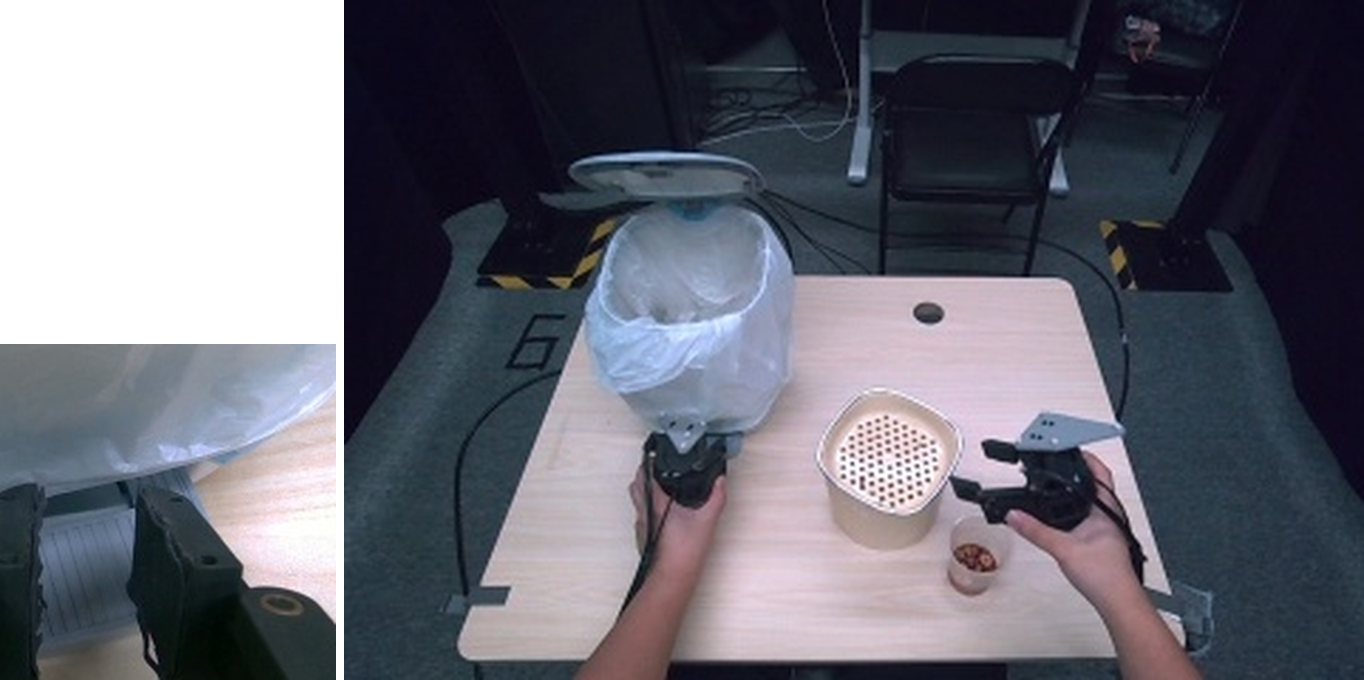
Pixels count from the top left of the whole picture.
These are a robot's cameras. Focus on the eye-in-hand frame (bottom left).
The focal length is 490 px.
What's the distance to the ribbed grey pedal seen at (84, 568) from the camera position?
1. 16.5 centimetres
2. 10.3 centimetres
2

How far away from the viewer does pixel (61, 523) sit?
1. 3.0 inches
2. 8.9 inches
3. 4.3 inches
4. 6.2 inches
3

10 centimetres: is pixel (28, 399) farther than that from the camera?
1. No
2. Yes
1

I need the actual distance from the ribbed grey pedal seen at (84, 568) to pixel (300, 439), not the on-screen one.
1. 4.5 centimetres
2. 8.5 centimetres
2

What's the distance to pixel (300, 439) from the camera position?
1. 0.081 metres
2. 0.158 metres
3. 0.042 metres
2

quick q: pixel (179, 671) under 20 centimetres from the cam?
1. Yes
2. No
1

